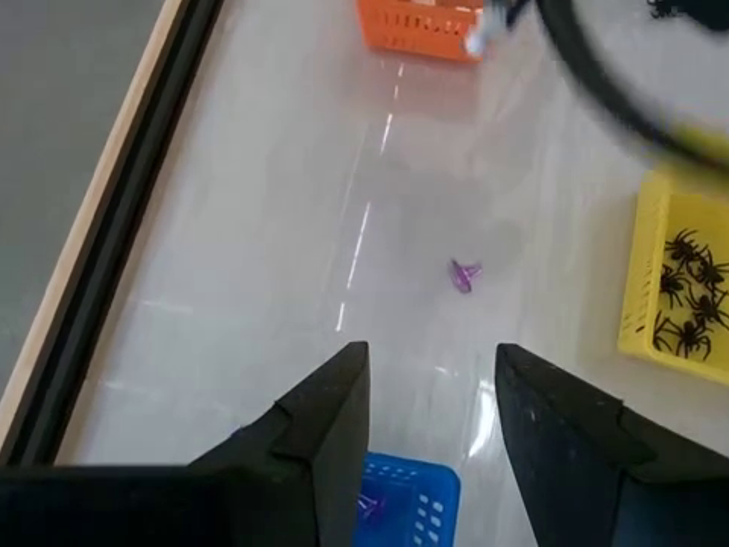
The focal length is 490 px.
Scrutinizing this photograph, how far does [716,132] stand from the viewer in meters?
0.360

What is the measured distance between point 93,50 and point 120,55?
3.09 inches

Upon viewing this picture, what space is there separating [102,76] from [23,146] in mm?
271

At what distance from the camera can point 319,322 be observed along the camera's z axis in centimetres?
31.2

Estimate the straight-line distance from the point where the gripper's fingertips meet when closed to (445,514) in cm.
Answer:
15.5

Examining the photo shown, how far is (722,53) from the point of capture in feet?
1.255

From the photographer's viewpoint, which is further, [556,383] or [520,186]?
[520,186]

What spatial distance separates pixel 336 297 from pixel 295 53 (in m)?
0.192

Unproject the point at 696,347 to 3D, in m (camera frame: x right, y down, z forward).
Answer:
(0.215, 0.048, 0.305)

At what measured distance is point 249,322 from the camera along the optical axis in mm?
312

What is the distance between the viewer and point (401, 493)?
0.277m

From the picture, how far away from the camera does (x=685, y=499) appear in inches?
1.84

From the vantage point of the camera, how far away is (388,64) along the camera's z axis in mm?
373

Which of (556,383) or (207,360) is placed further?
(207,360)

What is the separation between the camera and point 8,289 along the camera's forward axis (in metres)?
1.171

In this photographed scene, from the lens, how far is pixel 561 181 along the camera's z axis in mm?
345

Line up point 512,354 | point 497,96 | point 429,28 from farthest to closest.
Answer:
point 497,96, point 429,28, point 512,354

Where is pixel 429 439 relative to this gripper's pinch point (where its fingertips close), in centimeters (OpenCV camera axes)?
(2.3, 8.0, 18.3)

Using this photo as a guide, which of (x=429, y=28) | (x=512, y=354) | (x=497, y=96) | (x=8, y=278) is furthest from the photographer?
(x=8, y=278)

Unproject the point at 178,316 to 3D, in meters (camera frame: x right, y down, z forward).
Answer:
(-0.116, 0.027, 0.313)

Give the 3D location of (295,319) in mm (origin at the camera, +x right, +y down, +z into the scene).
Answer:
(-43, 29, 313)

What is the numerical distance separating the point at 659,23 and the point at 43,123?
1425mm

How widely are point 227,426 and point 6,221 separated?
123.5 cm

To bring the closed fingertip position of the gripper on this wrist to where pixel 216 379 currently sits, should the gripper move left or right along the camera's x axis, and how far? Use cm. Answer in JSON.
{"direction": "left", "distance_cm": 10.5}

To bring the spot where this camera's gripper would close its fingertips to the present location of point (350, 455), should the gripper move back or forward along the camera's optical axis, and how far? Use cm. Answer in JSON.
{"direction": "back", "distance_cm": 2.9}

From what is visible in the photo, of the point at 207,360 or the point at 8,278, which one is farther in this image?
the point at 8,278

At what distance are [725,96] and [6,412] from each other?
0.541 meters
